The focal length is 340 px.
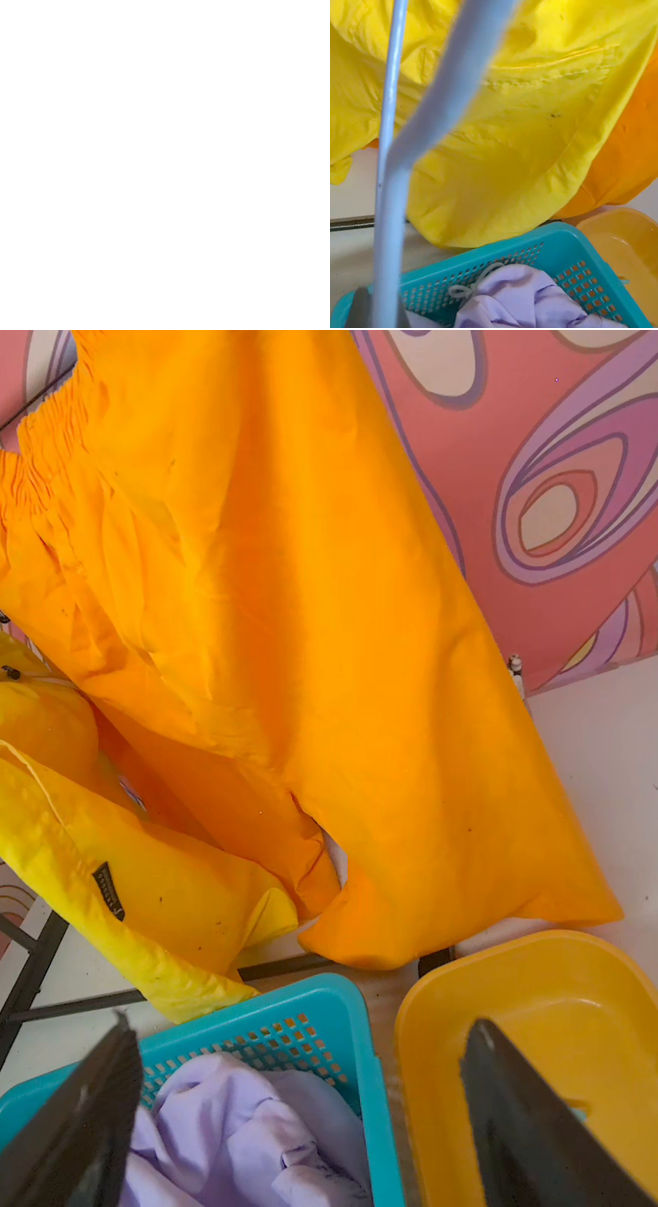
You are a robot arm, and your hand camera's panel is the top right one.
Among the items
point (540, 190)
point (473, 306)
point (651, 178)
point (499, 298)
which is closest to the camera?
point (540, 190)

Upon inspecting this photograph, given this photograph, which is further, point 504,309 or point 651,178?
point 651,178

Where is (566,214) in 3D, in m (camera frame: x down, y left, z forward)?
(0.067, -0.094, 0.587)

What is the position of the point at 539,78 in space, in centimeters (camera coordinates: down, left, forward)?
(-6.1, -3.1, 27.6)

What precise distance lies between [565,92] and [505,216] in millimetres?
155

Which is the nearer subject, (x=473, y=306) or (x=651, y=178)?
(x=473, y=306)

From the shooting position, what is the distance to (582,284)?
1.761 feet

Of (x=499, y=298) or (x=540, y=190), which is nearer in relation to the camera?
(x=540, y=190)

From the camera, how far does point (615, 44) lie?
26.2cm

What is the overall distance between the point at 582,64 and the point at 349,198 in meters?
0.411

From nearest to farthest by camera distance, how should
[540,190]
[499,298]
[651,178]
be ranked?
[540,190] < [499,298] < [651,178]

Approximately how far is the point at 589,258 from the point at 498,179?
0.567 ft

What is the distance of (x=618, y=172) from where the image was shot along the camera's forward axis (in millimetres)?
534

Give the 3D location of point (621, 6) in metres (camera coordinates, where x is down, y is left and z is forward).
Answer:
(-0.095, -0.076, 0.246)

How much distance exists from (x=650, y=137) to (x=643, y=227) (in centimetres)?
21.2

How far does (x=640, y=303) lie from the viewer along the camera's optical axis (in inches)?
25.13

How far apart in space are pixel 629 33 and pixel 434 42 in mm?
135

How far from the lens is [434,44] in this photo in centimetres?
28.0

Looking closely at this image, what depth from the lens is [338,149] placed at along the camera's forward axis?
0.465 meters

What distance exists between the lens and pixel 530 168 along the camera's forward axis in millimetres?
382

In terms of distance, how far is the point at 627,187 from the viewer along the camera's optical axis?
55.3cm

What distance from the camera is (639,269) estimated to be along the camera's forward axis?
0.675m

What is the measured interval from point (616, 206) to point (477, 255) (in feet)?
1.144
